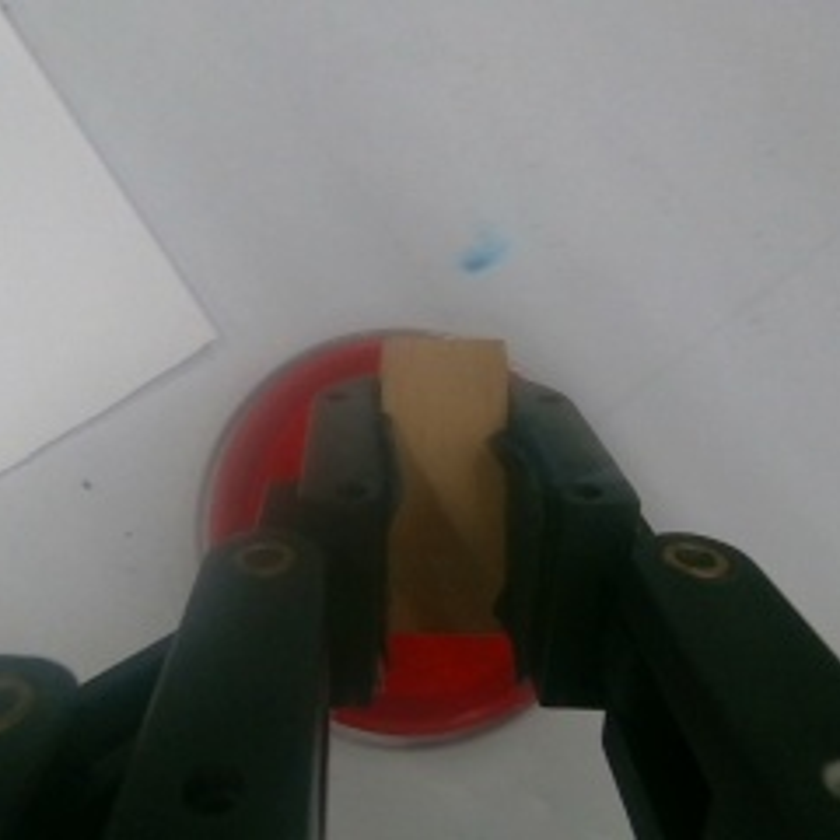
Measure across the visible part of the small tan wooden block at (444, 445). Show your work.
Actual size ≈ 3.6 cm
Edge pixels: (444, 341), (444, 631)
Size in the image = 631 - 341 = 290 px
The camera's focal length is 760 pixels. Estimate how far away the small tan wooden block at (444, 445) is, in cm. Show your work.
Distance = focal length · actual size / size in the image = 760 · 3.6 / 290 = 9.4 cm
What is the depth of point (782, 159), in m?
0.195
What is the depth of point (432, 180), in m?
0.180
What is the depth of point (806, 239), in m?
0.190
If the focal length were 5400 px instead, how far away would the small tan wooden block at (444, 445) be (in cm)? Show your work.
Distance = focal length · actual size / size in the image = 5400 · 3.6 / 290 = 67.0 cm
